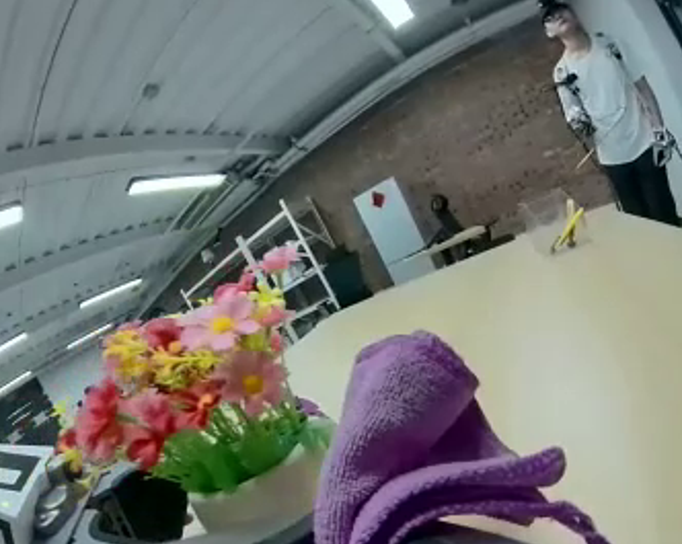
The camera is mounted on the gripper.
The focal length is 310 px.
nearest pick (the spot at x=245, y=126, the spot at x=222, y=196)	The spot at x=245, y=126
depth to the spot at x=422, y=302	0.7 metres
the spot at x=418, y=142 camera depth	3.9 metres
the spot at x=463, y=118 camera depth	3.6 metres
